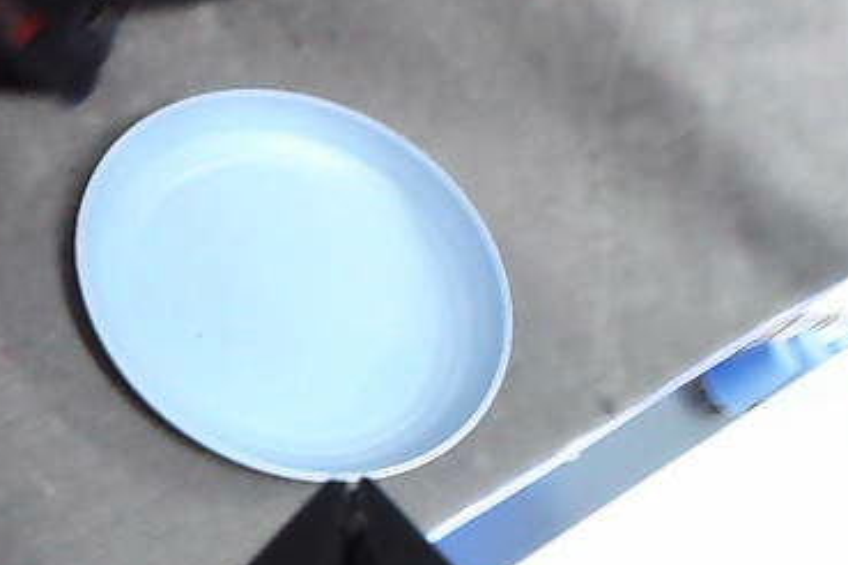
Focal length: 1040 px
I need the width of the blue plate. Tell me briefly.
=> Just about 19.5 cm.
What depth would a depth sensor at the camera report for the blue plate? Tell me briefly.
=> 46.6 cm.
